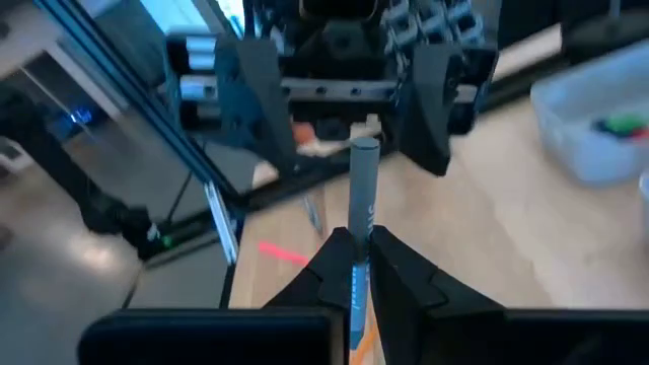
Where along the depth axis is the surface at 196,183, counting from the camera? around 307.4 cm
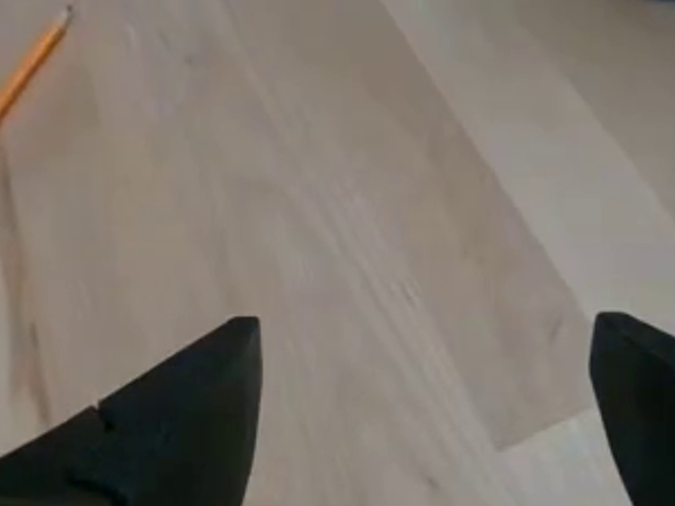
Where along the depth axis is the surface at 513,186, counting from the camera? around 27.1 cm
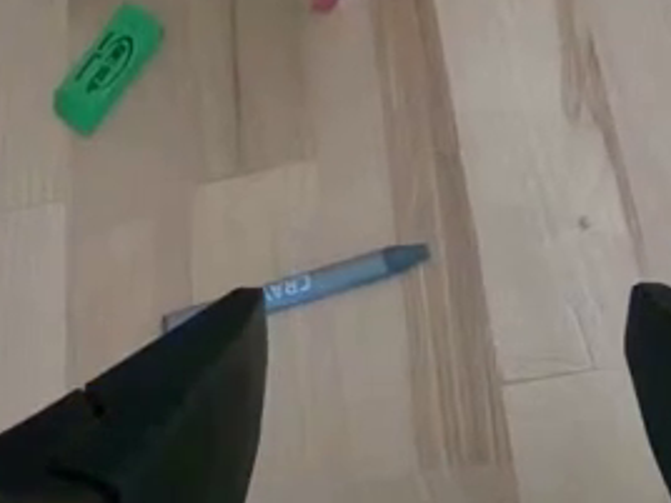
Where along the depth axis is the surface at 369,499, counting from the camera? around 23.8 cm
